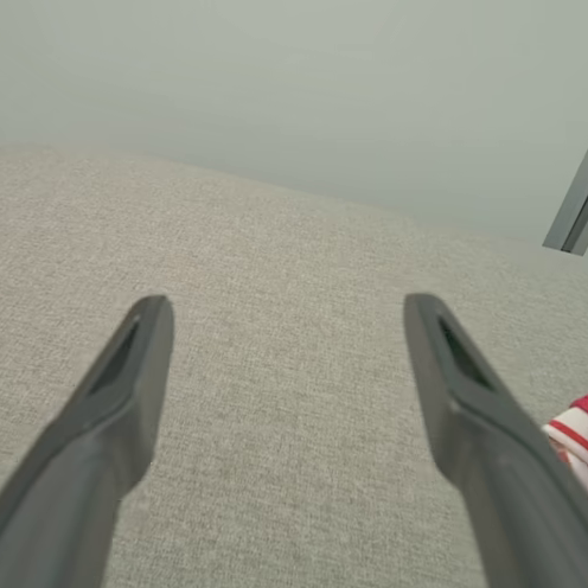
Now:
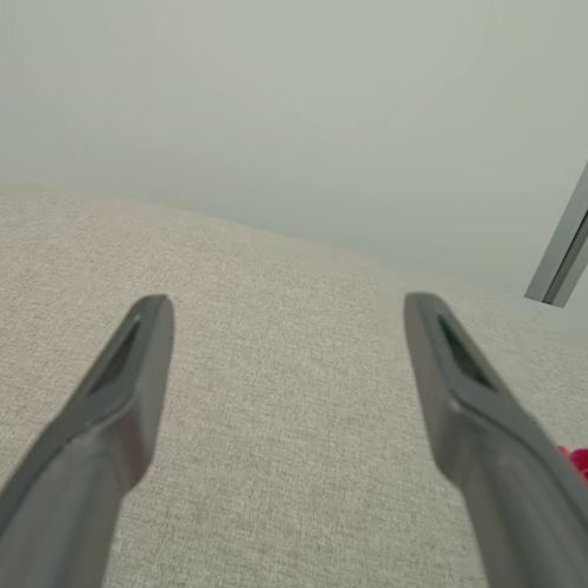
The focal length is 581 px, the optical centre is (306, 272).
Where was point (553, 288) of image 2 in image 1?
[575, 230]
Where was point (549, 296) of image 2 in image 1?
[571, 240]
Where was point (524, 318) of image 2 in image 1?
[548, 267]
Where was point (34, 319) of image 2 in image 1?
[46, 277]
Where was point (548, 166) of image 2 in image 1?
[566, 112]
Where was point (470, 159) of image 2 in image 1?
[485, 106]
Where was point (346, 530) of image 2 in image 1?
[379, 483]
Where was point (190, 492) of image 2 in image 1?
[216, 448]
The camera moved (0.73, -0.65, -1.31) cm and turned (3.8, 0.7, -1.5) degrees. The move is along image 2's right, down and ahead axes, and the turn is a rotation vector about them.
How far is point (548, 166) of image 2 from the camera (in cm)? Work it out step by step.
Same point in image 1: (566, 112)
Lens distortion: small
Without the rotation = (566, 112) rotated by (-3.8, -0.7, 1.5) degrees = (557, 160)
Shift in x = 557 - 548 = 9 px, too small to triangulate
Depth by eye ≈ 75.3 cm
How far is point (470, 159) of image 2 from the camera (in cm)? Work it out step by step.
Same point in image 1: (485, 106)
Lens distortion: small
Without the rotation = (485, 106) rotated by (-3.8, -0.7, 1.5) degrees = (478, 152)
Shift in x = 478 - 470 = 8 px, too small to triangulate
Depth by eye ≈ 75.7 cm
